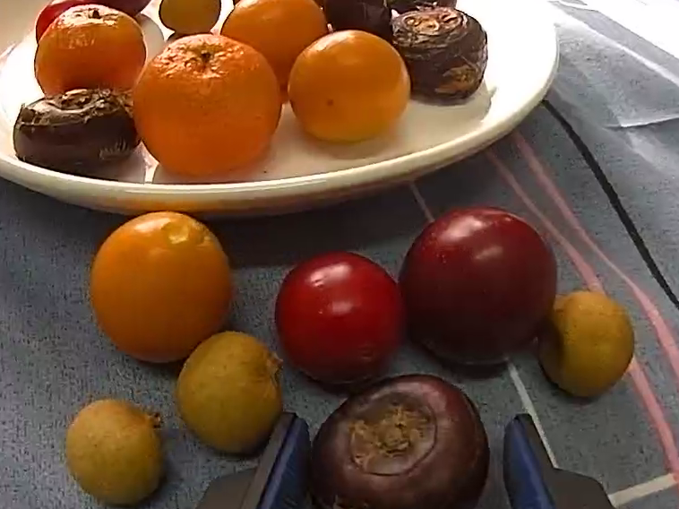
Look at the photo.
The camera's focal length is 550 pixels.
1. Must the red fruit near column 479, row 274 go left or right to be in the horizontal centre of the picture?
left
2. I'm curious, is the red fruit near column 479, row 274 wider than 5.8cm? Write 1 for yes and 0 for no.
0
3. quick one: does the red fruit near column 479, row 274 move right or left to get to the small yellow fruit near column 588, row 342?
right
